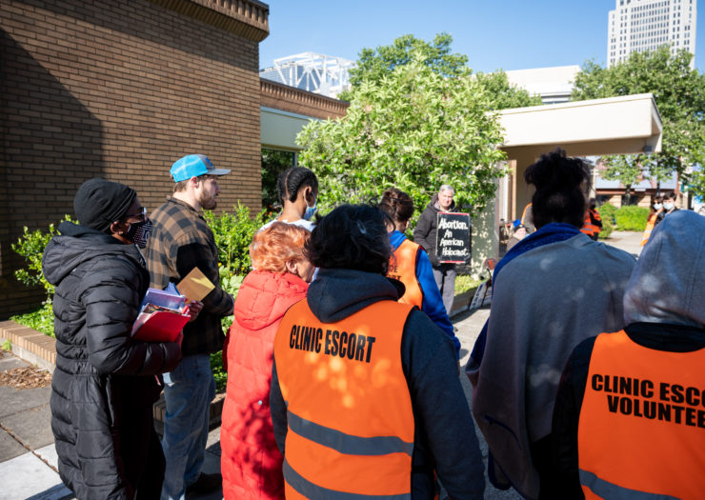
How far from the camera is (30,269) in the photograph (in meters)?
6.35

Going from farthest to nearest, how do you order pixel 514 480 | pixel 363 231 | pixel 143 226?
pixel 143 226, pixel 514 480, pixel 363 231

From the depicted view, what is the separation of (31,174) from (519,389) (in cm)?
721

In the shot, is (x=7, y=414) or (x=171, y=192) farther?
(x=171, y=192)

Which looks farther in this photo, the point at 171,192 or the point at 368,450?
the point at 171,192

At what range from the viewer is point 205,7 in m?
8.55

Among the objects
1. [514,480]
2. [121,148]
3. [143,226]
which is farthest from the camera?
[121,148]

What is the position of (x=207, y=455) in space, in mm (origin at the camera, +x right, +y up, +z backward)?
(-1134, -1606, -3547)

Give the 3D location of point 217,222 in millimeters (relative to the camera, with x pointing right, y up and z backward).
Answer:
(-2359, 483, -7953)

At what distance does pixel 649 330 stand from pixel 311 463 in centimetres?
112

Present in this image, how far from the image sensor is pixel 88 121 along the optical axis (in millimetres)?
7113

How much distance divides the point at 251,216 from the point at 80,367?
802 cm

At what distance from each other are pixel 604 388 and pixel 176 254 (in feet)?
7.77

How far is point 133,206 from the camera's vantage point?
232 centimetres

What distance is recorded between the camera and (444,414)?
1436mm

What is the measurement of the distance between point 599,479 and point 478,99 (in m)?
7.88

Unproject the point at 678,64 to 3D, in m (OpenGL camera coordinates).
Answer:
(21.75, 12.38, -30.30)

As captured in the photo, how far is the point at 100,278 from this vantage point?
1965 millimetres

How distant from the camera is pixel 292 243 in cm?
239

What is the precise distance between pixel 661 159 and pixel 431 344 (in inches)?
1424

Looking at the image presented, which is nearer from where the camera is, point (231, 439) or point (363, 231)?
point (363, 231)

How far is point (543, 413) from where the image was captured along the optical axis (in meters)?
1.90

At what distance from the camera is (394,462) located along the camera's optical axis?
1.42m
